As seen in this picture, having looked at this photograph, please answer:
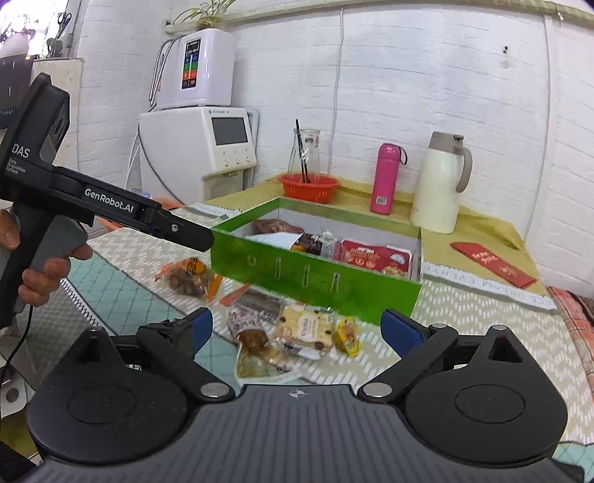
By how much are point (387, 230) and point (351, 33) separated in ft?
2.194

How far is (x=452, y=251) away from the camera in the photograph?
1.764 ft

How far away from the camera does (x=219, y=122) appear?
31.68 inches

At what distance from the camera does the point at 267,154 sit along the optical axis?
96.3 cm

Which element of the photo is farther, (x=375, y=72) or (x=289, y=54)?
(x=289, y=54)

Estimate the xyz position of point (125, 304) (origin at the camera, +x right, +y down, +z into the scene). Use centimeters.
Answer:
(-21.8, 7.8, 29.6)

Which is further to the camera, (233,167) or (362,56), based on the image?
(233,167)

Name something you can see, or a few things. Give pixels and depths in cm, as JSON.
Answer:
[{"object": "white jug", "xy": [440, 182], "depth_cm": 61.4}, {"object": "pink flask", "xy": [384, 178], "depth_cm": 72.3}, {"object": "orange bowl", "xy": [310, 188], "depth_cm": 73.2}, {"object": "red envelope", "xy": [494, 264], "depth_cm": 48.7}, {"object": "red nut pack", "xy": [375, 258], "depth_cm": 44.2}]

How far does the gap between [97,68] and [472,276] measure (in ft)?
4.440

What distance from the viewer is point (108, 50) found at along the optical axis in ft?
2.308

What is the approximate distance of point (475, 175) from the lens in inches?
25.89

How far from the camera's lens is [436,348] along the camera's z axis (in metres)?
0.075

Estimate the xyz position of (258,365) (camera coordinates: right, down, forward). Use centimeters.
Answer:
(-3.7, 11.5, 23.8)

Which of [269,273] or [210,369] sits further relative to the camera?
[269,273]

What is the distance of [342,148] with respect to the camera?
2.720ft

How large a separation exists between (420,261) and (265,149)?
0.779 m

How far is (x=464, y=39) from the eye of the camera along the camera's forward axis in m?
0.527

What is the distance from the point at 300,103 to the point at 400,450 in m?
0.949
